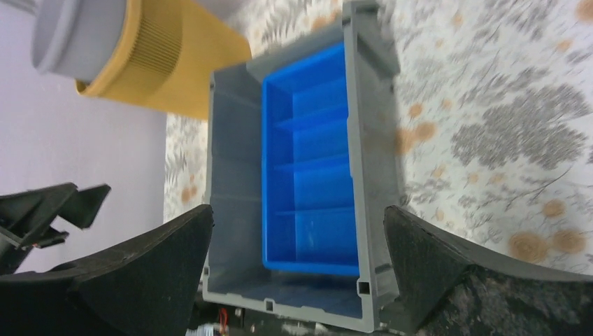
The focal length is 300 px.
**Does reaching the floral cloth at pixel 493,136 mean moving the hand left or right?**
For the floral cloth at pixel 493,136, it's right.

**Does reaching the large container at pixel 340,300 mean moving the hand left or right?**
For the large container at pixel 340,300, it's right.

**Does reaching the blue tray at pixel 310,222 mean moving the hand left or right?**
For the blue tray at pixel 310,222, it's right.

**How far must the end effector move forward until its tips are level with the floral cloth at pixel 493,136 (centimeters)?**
21.9 centimeters more.

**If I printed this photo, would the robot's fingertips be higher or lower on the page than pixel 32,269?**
The robot's fingertips are higher in the photo.

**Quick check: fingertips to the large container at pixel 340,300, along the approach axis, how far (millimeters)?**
39 millimeters from the fingertips.

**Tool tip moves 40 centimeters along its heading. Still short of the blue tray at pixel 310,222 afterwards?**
no

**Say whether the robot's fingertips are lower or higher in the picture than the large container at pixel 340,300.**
In the picture, the robot's fingertips appear higher than the large container at pixel 340,300.

